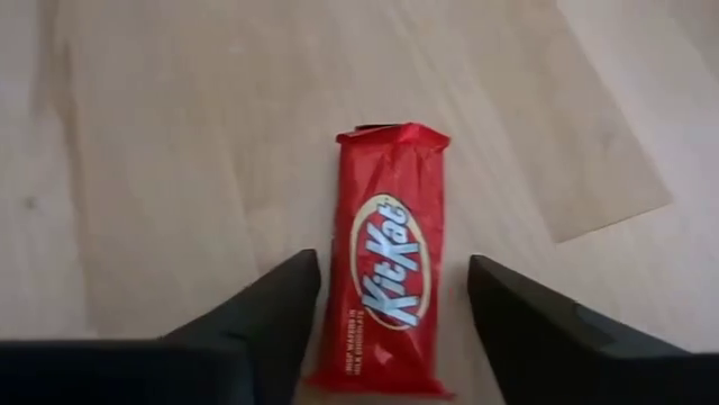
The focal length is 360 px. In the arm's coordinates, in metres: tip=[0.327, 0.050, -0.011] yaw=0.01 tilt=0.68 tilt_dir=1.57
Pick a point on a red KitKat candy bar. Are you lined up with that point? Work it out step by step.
Red KitKat candy bar: pixel (390, 259)
Going straight down, the gripper lands at: (398, 266)
Gap right in the image ~ -0.003 m
Gap up in the image ~ 0.000 m
Image right, in the arm's axes = (cos(yaw), sin(yaw)) = (cos(0.01), sin(0.01)) = (1.000, 0.010)
Image up, in the arm's axes = (-sin(yaw), cos(yaw)) = (-0.010, 1.000)
Move = gap right * image right + gap up * image up = -0.003 * (1.000, 0.010) + 0.000 * (-0.010, 1.000) = (-0.003, 0.000) m
Goal = tip + move = (0.327, 0.050) + (-0.003, 0.000) = (0.324, 0.050) m
Distance to move = sqrt((-0.003)**2 + 0.000**2) = 0.003 m
Lined up (within 0.02 m)? 0.003 < 0.02, so yes
